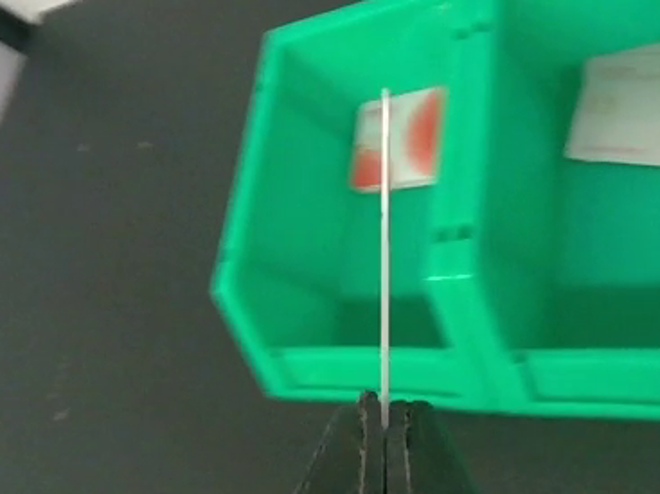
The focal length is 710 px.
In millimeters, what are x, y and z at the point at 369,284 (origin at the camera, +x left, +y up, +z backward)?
(-21, -19, -366)

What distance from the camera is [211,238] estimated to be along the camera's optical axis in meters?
0.46

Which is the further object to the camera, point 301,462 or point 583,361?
point 301,462

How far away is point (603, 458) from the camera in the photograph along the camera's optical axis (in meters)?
0.27

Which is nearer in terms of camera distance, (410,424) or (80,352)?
(410,424)

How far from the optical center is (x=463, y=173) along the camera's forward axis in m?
0.26

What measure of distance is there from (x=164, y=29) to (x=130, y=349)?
279 millimetres

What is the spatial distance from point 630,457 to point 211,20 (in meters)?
0.44

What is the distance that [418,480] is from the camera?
72mm

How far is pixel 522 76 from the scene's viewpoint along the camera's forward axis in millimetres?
291

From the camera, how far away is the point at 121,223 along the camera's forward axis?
53.3cm

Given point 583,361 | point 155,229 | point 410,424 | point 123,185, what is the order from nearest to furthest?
point 410,424
point 583,361
point 155,229
point 123,185

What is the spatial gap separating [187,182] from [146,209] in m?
0.04

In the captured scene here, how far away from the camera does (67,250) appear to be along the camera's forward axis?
22.31 inches

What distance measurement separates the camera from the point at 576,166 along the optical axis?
315mm

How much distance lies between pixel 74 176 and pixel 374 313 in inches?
13.77

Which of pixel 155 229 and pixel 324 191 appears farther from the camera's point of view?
pixel 155 229

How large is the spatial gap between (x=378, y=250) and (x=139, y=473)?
201 millimetres

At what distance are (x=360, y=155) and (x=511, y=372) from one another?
17.3cm

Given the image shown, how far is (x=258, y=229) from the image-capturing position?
33.8cm

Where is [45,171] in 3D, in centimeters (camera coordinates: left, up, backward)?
(25.2, 6.8, -63.3)

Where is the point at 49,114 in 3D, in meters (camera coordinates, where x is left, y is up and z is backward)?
(0.265, 0.126, -0.670)

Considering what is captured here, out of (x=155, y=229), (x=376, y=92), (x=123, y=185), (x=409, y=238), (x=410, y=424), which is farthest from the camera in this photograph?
(x=123, y=185)
